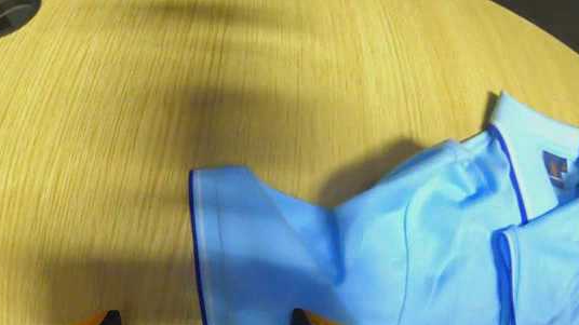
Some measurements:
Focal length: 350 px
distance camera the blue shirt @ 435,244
Somewhere near 0.182 m.
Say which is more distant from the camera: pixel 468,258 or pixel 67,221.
I'd go with pixel 468,258.
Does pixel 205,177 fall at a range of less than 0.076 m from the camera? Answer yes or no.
no
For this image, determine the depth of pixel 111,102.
Roughly 0.171 m from the viewpoint.
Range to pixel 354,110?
Around 0.202 m.
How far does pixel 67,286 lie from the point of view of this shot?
Maybe 0.133 m.
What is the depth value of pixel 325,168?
The camera is 0.184 m from pixel 325,168.
